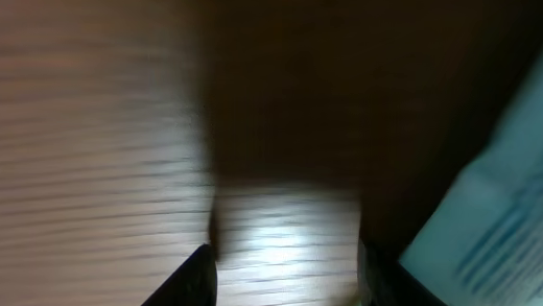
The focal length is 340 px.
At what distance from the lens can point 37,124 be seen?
88 millimetres

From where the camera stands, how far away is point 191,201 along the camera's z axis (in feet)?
0.31

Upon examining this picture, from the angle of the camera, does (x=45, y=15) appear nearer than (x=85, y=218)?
Yes

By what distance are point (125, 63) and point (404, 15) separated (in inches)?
2.56

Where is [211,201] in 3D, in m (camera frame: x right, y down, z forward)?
(-0.016, 0.013, 0.094)

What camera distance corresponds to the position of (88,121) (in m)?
0.09

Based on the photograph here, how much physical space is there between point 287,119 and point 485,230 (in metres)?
0.06

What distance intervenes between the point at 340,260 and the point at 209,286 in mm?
39

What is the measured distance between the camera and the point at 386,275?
7.1 cm

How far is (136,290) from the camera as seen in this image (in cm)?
10.8

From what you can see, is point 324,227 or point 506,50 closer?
point 506,50

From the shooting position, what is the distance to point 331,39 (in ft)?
0.25

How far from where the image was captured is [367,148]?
86 millimetres

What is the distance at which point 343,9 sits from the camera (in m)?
0.07

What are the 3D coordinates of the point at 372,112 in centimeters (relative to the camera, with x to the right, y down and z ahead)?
(2.5, -1.0, 8.2)

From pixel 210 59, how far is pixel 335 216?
0.175 feet

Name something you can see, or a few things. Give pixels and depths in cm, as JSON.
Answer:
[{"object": "pale green packet", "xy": [533, 211], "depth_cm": 8.8}]
